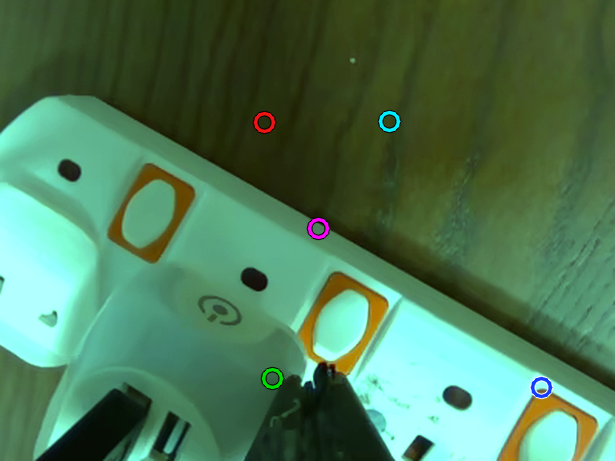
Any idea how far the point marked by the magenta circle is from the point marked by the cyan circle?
Looks like 0.033 m.
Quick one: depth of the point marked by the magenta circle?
It's roughly 0.133 m from the lens.
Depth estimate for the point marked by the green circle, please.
That's 0.101 m.
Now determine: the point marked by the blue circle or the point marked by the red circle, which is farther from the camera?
The point marked by the red circle, by depth.
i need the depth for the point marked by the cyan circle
It's about 0.129 m away.
